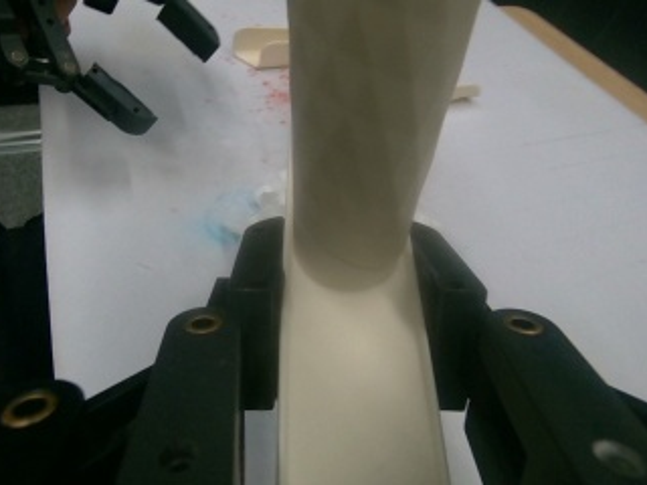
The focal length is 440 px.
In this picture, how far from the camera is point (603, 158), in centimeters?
36.4 centimeters or so.

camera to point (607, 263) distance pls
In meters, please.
That's 0.285 meters.

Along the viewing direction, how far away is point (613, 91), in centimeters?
Around 46.9 centimeters.

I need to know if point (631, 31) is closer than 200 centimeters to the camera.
Yep.

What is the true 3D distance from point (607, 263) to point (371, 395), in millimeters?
roughly 270 millimeters

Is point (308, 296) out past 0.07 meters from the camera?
Yep.

